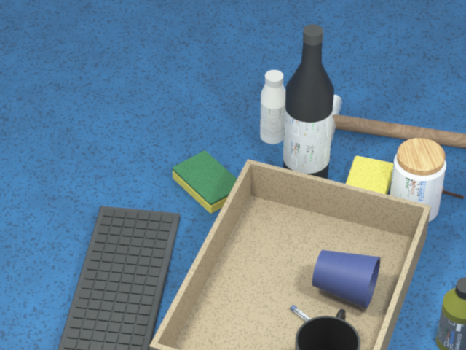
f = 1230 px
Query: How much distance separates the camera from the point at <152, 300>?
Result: 6.0ft
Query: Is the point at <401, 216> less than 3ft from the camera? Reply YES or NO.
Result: NO
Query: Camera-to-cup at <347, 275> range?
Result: 5.9ft
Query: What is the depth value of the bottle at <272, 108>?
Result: 6.7ft
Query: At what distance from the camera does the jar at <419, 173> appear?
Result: 6.2ft
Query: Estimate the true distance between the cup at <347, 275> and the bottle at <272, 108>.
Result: 1.2ft
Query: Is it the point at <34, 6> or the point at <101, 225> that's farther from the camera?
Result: the point at <34, 6>
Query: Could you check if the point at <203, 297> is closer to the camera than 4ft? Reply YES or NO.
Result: NO
